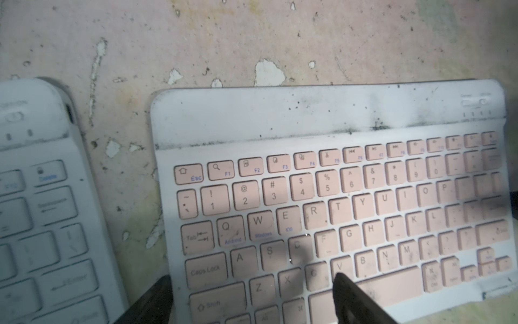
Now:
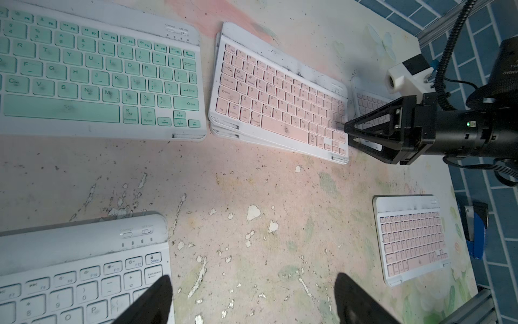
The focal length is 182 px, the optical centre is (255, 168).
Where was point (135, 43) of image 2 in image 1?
out of view
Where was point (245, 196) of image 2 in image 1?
[246, 42]
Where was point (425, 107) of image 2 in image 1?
moved
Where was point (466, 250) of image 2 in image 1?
out of view
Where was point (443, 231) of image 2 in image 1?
out of view
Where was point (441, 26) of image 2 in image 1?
out of view
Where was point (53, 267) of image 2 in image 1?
out of view
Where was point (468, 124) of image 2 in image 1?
moved
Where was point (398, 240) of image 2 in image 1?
out of view
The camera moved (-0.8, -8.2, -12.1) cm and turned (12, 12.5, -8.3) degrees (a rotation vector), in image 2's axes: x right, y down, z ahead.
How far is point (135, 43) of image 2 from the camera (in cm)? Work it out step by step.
Same point in image 1: out of view, so can't triangulate
Estimated depth ≈ 21.0 cm
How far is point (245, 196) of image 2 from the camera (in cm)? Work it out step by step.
Same point in image 1: (246, 42)
Lens distortion: small, but non-square pixels can throw off triangulation
Estimated depth ≈ 23.7 cm
